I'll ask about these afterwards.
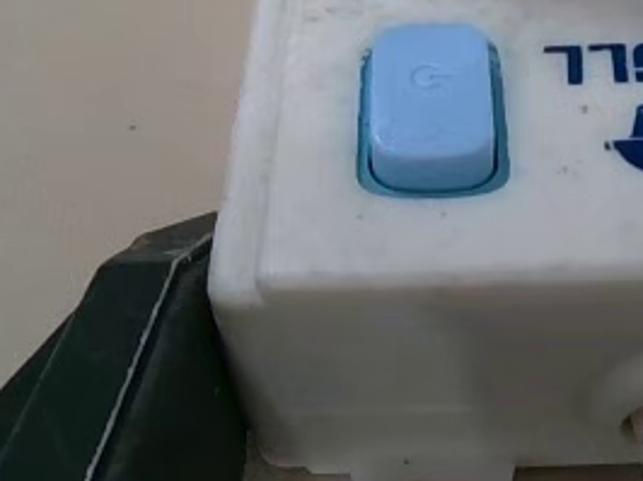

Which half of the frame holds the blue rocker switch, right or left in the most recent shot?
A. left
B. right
B. right

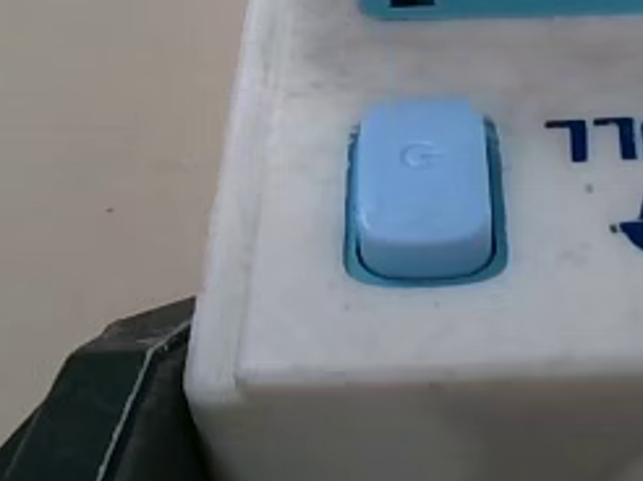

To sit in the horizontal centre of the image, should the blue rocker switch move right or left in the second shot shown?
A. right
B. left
B. left

